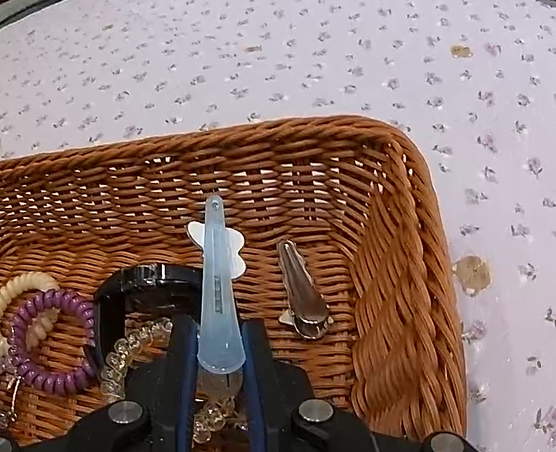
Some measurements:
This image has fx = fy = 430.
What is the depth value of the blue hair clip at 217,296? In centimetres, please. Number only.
12.7
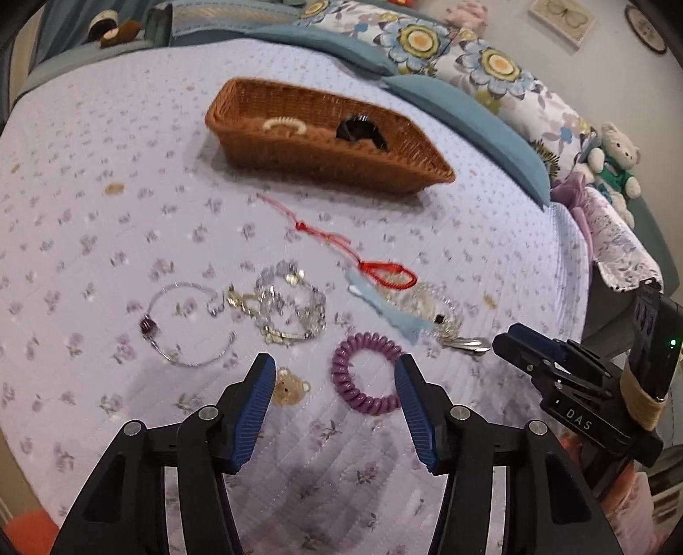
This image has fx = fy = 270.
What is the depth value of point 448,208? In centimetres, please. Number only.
36.1
